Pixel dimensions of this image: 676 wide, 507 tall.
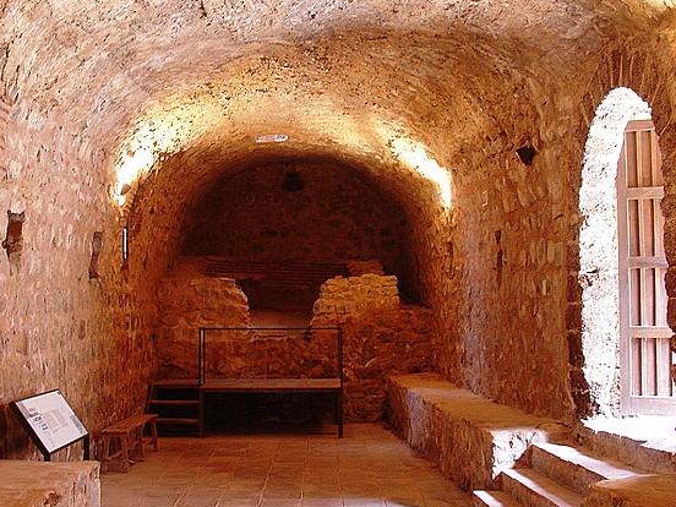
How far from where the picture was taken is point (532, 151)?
654 cm

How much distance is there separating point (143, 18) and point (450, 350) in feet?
18.2

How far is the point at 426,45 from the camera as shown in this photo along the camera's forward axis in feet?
20.4

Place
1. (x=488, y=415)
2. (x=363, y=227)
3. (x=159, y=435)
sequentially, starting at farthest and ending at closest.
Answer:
(x=363, y=227), (x=159, y=435), (x=488, y=415)

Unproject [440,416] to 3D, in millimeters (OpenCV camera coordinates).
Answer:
(863, 1383, 7493)

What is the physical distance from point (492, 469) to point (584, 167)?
6.85ft

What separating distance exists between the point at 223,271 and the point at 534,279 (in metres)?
7.01

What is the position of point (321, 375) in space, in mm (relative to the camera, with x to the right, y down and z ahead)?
(-205, 1495, 10810)

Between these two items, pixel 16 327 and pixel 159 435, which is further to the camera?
pixel 159 435

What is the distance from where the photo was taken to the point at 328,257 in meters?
14.1

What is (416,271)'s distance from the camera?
12.5 metres

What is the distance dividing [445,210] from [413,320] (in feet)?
5.70

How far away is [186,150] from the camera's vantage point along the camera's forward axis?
9442 millimetres

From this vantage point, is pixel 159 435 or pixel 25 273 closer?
pixel 25 273

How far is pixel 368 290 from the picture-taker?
11066mm

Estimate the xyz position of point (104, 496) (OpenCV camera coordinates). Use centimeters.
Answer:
(-171, 178, 639)

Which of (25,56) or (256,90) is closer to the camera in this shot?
(25,56)

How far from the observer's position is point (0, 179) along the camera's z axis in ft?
16.8

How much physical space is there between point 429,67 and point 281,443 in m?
4.25

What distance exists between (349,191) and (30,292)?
28.1 feet

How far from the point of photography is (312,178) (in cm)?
1384

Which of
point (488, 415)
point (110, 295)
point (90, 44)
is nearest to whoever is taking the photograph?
point (90, 44)

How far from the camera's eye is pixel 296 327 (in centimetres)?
1105
